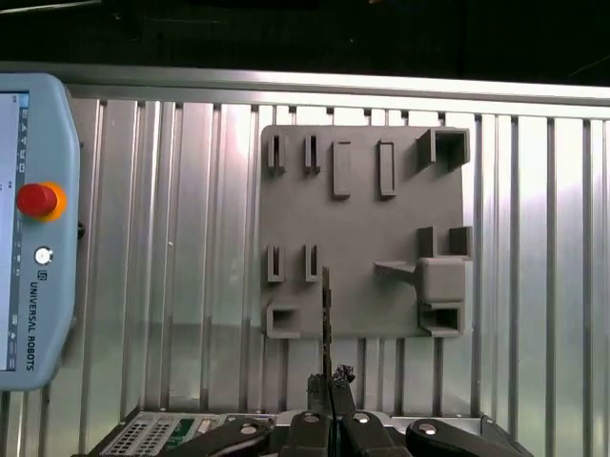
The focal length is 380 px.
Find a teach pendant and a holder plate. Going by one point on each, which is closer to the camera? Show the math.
Teach pendant: at (33, 237), depth: about 34.2 cm
Holder plate: at (362, 237), depth: about 38.4 cm
Depths: 34.2 < 38.4
Closer to the camera: teach pendant
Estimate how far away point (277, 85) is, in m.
0.397
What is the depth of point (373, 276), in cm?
38.3
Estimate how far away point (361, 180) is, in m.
0.386
